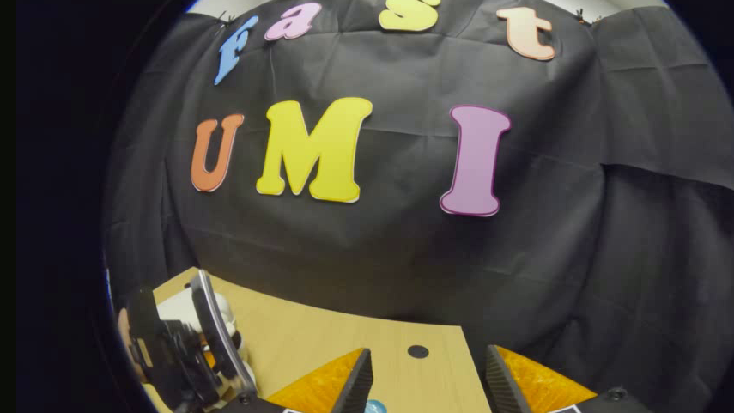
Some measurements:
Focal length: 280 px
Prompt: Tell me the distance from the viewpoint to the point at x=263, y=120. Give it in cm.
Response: 80.9 centimeters.

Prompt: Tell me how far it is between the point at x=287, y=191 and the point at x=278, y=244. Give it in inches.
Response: 6.7 inches.

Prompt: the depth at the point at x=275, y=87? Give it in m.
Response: 0.805 meters.

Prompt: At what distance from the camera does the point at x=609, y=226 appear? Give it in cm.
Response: 59.5 centimeters.

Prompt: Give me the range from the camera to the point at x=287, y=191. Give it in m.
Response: 0.772 meters.

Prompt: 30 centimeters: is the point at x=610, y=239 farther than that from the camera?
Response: Yes.

